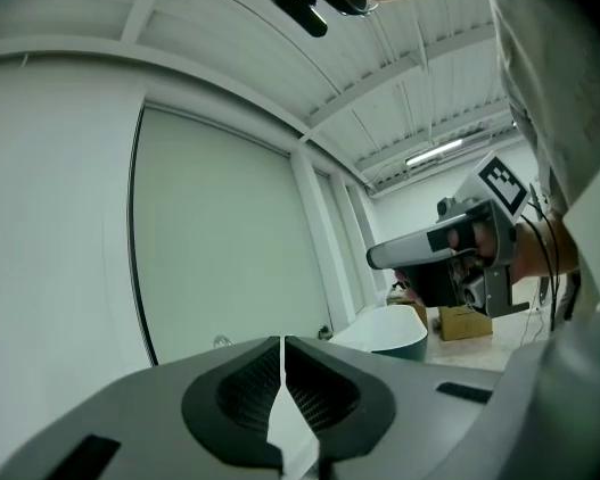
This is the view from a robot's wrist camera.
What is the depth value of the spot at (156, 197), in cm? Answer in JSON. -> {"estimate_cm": 75.1}
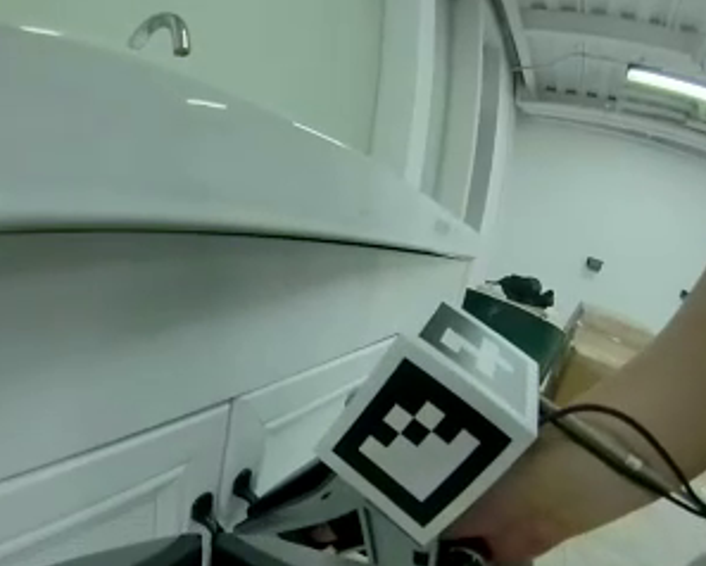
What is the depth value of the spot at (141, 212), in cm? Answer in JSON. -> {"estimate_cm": 8.8}
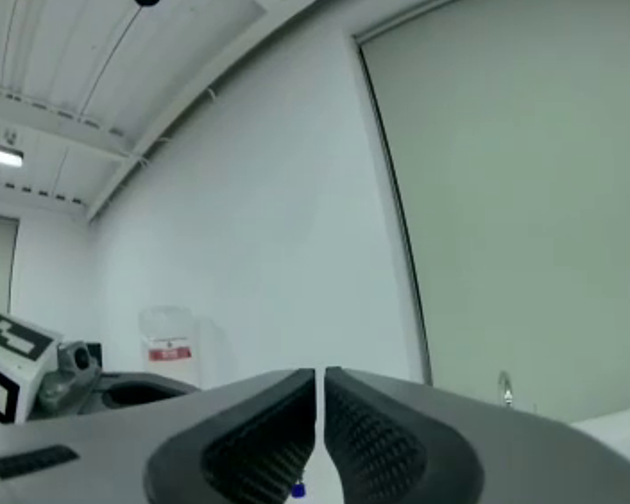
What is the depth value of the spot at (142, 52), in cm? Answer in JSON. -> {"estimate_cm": 133.2}
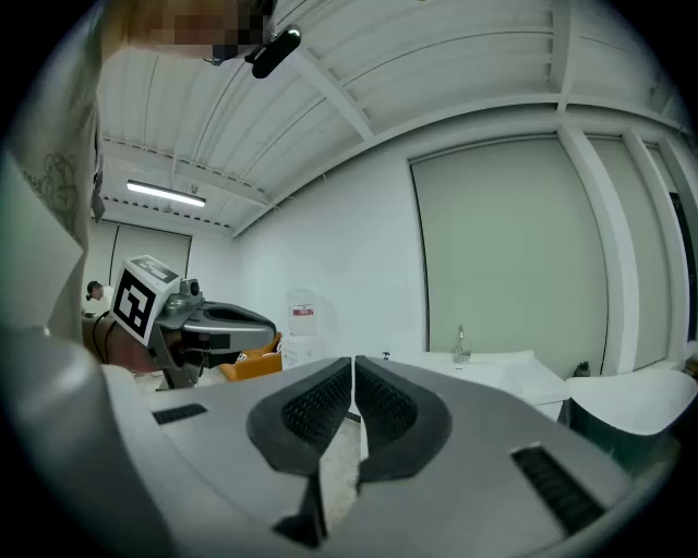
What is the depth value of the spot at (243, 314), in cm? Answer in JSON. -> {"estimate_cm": 20.9}
